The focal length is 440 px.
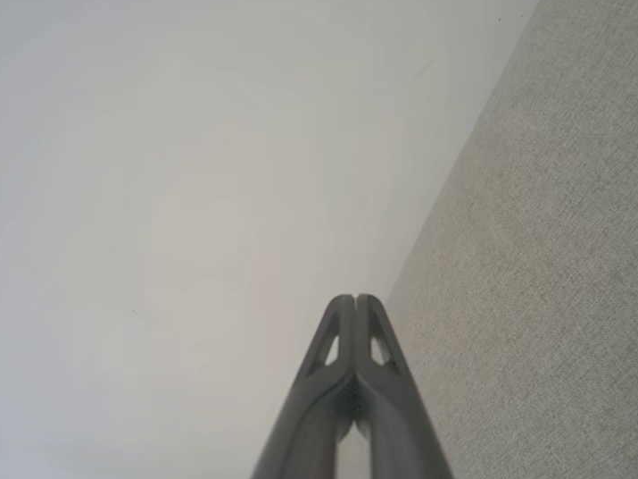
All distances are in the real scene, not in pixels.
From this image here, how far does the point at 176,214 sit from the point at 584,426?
549 mm

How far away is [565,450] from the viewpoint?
18.0 centimetres

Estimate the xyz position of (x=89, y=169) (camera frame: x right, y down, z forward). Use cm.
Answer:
(-29.8, -9.1, 59.4)

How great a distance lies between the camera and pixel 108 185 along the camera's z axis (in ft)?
1.994

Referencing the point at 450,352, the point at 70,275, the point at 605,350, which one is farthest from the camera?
the point at 70,275

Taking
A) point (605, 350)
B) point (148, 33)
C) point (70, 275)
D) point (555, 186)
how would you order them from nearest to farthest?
point (605, 350), point (555, 186), point (148, 33), point (70, 275)

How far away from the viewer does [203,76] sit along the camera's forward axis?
0.543 metres

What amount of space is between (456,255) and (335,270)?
0.341m

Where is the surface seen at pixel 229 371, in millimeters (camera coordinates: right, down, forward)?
(-145, 217, 741)

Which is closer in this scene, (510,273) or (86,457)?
(510,273)

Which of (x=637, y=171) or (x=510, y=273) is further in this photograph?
(x=510, y=273)

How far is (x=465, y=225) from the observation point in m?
0.320

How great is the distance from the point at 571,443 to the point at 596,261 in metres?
0.078

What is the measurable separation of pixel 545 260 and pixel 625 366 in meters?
0.070

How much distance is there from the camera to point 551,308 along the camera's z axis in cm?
20.5

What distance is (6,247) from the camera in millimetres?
633

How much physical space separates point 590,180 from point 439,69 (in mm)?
391

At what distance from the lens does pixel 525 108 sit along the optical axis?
0.919 feet

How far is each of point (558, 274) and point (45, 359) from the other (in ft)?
2.638

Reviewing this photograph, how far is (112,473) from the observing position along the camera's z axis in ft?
3.008

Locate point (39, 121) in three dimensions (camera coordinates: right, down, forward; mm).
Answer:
(-342, -144, 560)

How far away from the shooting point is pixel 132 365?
0.744 meters

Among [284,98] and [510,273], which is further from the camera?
[284,98]
